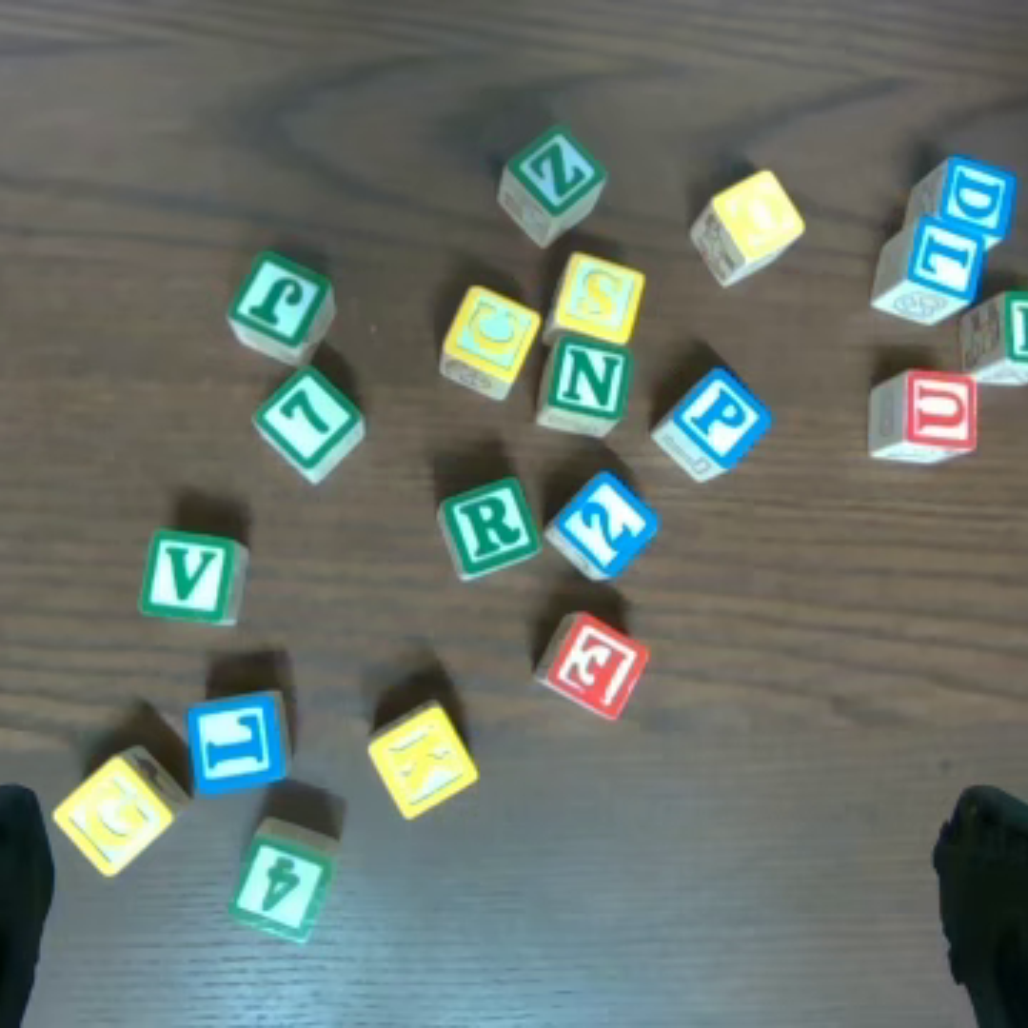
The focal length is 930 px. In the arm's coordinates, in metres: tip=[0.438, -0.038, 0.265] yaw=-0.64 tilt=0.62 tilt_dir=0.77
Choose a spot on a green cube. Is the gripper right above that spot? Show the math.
Green cube: at (489, 526)
Where the gripper would land: (403, 713)
Offset right in the image ≈ 0.031 m
Offset up in the image ≈ 0.068 m
Image right, in the arm's axes = (cos(yaw), sin(yaw)) = (cos(-0.64), sin(-0.64)) = (0.802, -0.597)
Image up, in the arm's axes = (-sin(yaw), cos(yaw)) = (0.597, 0.802)
Move = offset right · image right + offset up · image up = 0.031 · (0.802, -0.597) + 0.068 · (0.597, 0.802) = (0.065, 0.036) m
Target = tip + move = (0.438, -0.038) + (0.065, 0.036) = (0.503, -0.002) m
Distance to move = √(0.065² + 0.036²) = 0.074 m
Lined up (within 0.02 m)? 0.074 ≥ 0.02, so no
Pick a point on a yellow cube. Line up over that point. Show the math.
Yellow cube: at (418, 755)
Where the gripper would land: (403, 713)
Offset right in the image ≈ 0.006 m
Offset up in the image ≈ -0.014 m
Image right, in the arm's axes = (cos(yaw), sin(yaw)) = (cos(-0.64), sin(-0.64)) = (0.802, -0.597)
Image up, in the arm's axes = (-sin(yaw), cos(yaw)) = (0.597, 0.802)
Move = offset right · image right + offset up · image up = 0.006 · (0.802, -0.597) + (-0.014) · (0.597, 0.802) = (-0.004, -0.015) m
Target = tip + move = (0.438, -0.038) + (-0.004, -0.015) = (0.434, -0.053) m
Distance to move = √((-0.004)² + (-0.015)²) = 0.016 m
Already lined up (within 0.02 m)? 0.016 < 0.02, so yes
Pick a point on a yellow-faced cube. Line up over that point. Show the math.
Yellow-faced cube: at (603, 286)
Where the gripper would land: (403, 713)
Offset right in the image ≈ 0.074 m
Offset up in the image ≈ 0.162 m
Image right, in the arm's axes = (cos(yaw), sin(yaw)) = (cos(-0.64), sin(-0.64)) = (0.802, -0.597)
Image up, in the arm's axes = (-sin(yaw), cos(yaw)) = (0.597, 0.802)
Move = offset right · image right + offset up · image up = 0.074 · (0.802, -0.597) + 0.162 · (0.597, 0.802) = (0.156, 0.086) m
Target = tip + move = (0.438, -0.038) + (0.156, 0.086) = (0.594, 0.048) m
Distance to move = √(0.156² + 0.086²) = 0.178 m
Already lined up (within 0.02 m)? 0.178 ≥ 0.02, so no
